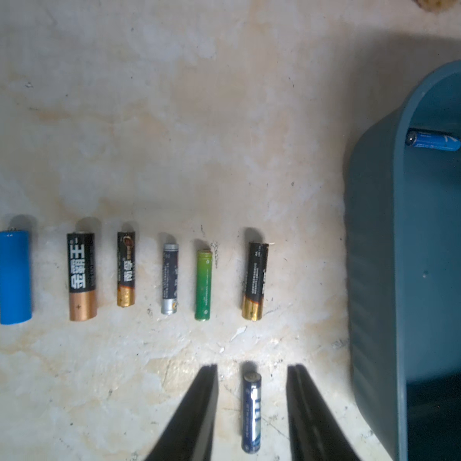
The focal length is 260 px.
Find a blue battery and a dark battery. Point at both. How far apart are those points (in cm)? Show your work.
Blue battery: at (13, 241), depth ≈ 14.1 cm
Dark battery: at (259, 248), depth ≈ 16.8 cm
Difference in the image plane ≈ 13.5 cm
Depth difference = 16.8 − 14.1 = 2.7 cm
Total distance = √(difference in the image plane² + depth difference²) = √(13.5² + 2.7²) = 13.8 cm
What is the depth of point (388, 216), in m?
0.132
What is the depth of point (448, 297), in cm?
21.4
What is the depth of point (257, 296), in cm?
16.9
